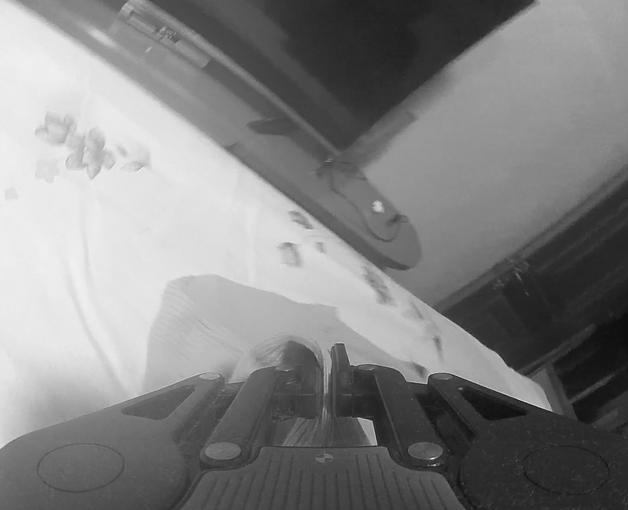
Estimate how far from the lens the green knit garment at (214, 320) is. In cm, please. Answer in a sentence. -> Relative to the camera, the green knit garment at (214, 320) sits at a depth of 21.8 cm.
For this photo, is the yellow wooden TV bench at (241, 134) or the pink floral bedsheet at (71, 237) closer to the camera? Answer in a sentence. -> Of the yellow wooden TV bench at (241, 134) and the pink floral bedsheet at (71, 237), the camera is closer to the pink floral bedsheet.
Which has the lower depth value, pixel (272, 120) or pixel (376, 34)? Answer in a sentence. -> Measured from the camera, the closer of pixel (272, 120) and pixel (376, 34) is pixel (376, 34).
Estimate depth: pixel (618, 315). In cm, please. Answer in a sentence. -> As far as I can tell, pixel (618, 315) is 228.3 cm from the camera.
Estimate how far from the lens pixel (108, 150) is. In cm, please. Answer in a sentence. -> Relative to the camera, pixel (108, 150) sits at a depth of 22.9 cm.
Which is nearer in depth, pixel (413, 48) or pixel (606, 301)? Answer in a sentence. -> Measured from the camera, the closer of pixel (413, 48) and pixel (606, 301) is pixel (413, 48).
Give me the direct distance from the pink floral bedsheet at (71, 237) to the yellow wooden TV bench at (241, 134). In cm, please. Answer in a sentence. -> From the pink floral bedsheet at (71, 237) to the yellow wooden TV bench at (241, 134) it is 47.3 cm.
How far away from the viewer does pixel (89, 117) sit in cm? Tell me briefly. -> The camera depth at pixel (89, 117) is 22.6 cm.
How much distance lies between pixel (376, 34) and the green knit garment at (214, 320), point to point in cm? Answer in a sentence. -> The distance of pixel (376, 34) from the green knit garment at (214, 320) is about 63.3 cm.
